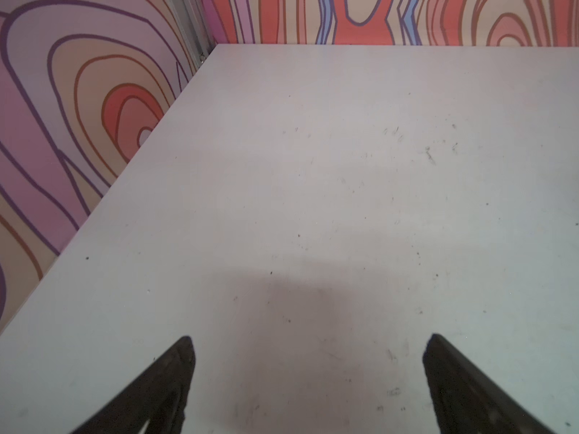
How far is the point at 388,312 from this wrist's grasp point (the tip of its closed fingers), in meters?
0.09

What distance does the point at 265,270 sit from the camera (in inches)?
7.39

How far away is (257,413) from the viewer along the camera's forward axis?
5.65 inches

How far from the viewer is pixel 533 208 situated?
0.588ft

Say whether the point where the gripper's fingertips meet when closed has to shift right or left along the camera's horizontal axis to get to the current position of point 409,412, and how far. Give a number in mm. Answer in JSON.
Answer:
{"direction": "right", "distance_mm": 60}

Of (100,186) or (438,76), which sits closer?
(438,76)

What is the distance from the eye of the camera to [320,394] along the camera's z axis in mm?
143

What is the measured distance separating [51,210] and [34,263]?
0.164 ft

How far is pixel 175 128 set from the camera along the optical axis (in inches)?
11.73

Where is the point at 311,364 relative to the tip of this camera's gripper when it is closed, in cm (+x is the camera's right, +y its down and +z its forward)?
(0.7, 3.6, 5.7)

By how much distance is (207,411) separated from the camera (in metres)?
0.15

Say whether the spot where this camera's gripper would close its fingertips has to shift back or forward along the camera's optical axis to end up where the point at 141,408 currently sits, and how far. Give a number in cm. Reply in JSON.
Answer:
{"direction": "back", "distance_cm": 2.5}

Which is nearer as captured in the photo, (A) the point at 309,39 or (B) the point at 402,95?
(B) the point at 402,95

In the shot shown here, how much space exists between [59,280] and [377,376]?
0.25 meters

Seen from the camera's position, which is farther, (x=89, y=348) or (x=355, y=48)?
(x=355, y=48)

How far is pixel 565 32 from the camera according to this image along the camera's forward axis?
301mm

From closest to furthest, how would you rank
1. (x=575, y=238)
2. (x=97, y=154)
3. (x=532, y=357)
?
(x=532, y=357), (x=575, y=238), (x=97, y=154)

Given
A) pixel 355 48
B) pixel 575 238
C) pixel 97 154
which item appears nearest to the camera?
pixel 575 238

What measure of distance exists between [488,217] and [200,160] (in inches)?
10.63

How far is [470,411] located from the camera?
0.07 meters

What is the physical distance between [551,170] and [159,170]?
0.37m

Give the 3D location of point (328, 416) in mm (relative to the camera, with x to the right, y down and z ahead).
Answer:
(22, 105, 137)

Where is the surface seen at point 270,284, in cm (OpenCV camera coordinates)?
(-1.3, 4.6, 18.2)

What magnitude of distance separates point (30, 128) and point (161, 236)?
0.547 feet

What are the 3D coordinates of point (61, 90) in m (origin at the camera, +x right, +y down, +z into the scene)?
(-0.233, -0.122, 0.268)

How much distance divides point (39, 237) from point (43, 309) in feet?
0.33

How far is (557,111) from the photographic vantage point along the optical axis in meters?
0.23
